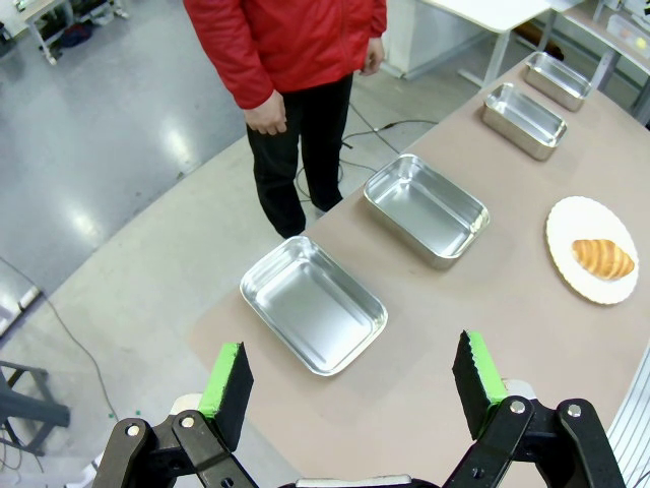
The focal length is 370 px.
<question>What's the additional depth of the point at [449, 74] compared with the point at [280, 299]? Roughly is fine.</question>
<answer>Roughly 1619 millimetres.</answer>
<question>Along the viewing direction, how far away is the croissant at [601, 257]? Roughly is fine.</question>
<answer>Roughly 511 millimetres.</answer>
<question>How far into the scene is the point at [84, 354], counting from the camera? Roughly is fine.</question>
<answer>Roughly 1366 millimetres.</answer>
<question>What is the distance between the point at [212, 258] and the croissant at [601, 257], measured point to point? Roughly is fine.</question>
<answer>Roughly 1446 millimetres.</answer>
